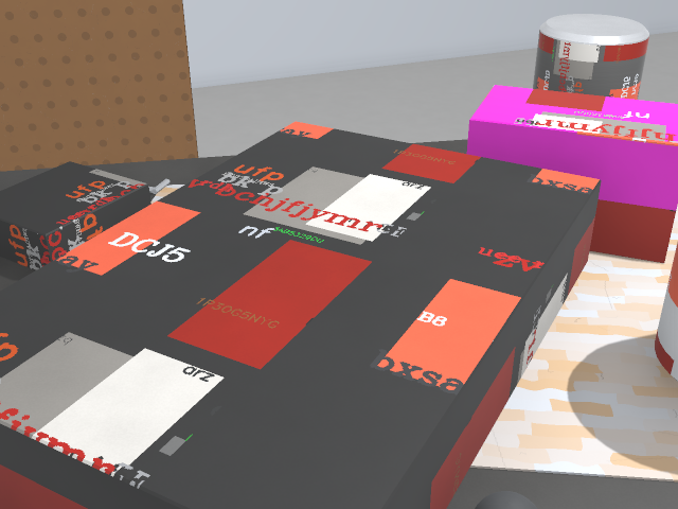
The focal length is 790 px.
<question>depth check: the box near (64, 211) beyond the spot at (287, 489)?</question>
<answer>yes</answer>
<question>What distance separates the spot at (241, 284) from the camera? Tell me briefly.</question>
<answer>Approximately 35.8 cm.</answer>
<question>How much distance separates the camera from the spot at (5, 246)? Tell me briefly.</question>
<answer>I'd estimate 48.5 cm.</answer>
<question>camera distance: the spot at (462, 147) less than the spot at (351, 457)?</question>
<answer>no</answer>
